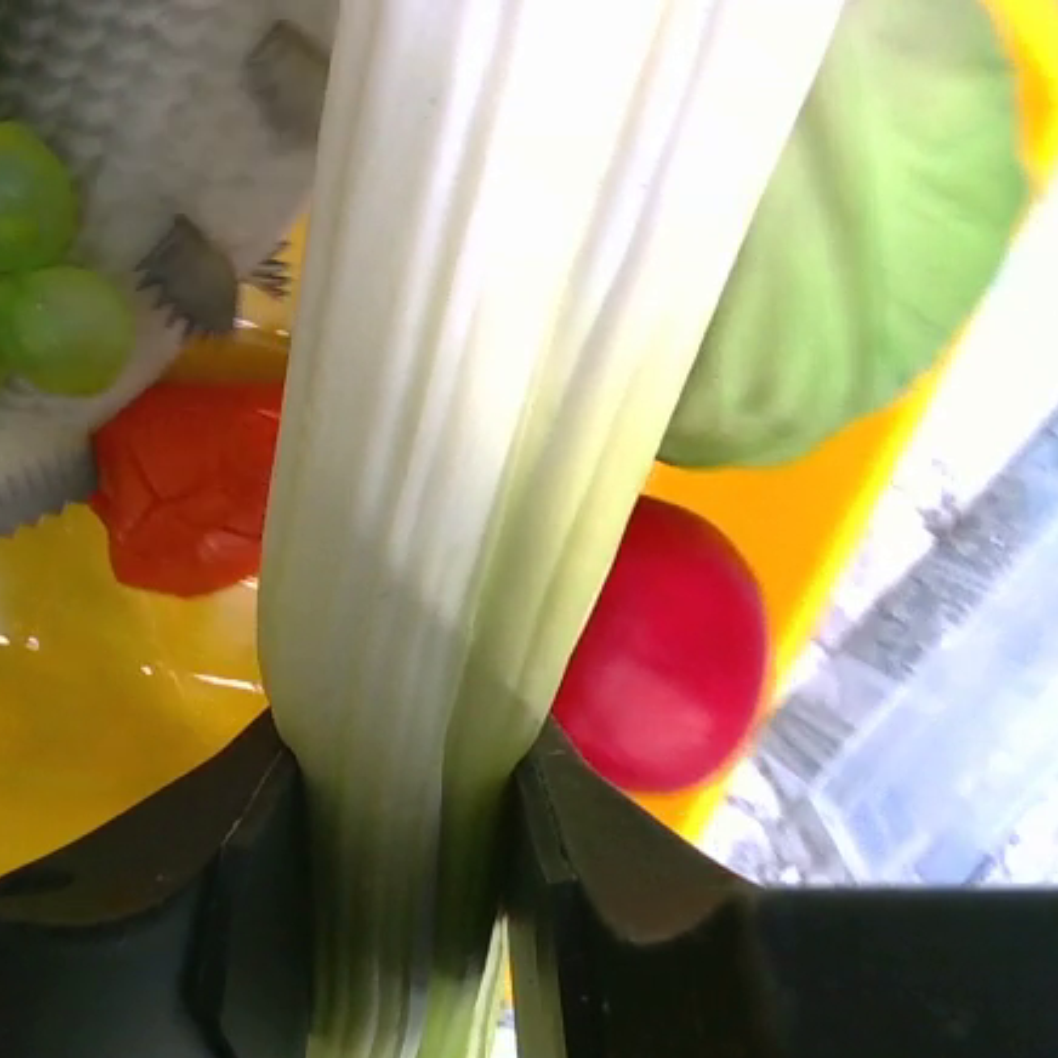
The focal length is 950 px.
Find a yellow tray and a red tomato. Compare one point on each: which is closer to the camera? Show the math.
Yellow tray: pixel (61, 690), depth ≈ 20.4 cm
Red tomato: pixel (185, 459), depth ≈ 16.2 cm
Comparison: 16.2 < 20.4
Closer: red tomato
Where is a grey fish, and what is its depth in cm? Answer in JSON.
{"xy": [180, 107], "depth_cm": 13.3}
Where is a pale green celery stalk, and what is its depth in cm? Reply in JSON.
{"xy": [547, 168], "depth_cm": 7.9}
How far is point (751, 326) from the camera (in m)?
0.158
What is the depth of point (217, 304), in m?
0.150
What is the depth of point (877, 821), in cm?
36.5
